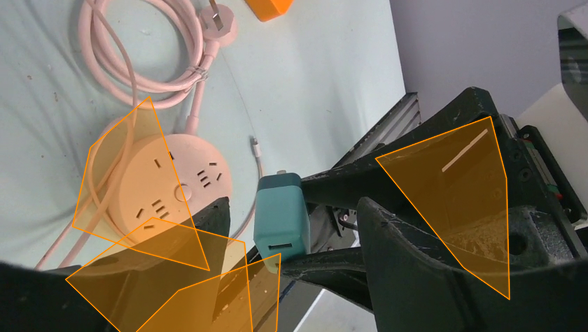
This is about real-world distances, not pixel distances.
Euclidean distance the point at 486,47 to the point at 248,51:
490 mm.
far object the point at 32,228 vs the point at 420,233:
The point at 32,228.
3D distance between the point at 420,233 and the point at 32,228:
245 mm.
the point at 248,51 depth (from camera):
334 mm.
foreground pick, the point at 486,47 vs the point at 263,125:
The point at 263,125.
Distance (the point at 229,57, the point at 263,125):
83 mm.
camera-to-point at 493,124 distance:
147 mm.
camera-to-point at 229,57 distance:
317 mm.
